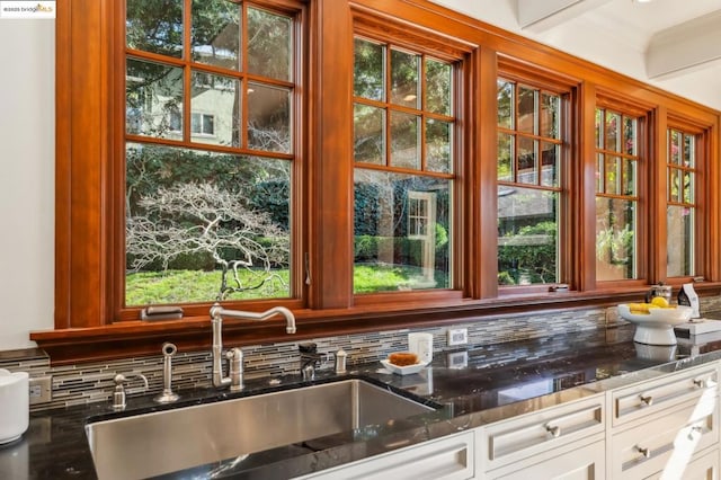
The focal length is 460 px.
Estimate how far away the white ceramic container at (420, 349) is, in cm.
187.9
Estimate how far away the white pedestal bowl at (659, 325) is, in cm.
229.1
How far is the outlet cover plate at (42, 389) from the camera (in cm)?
130.7
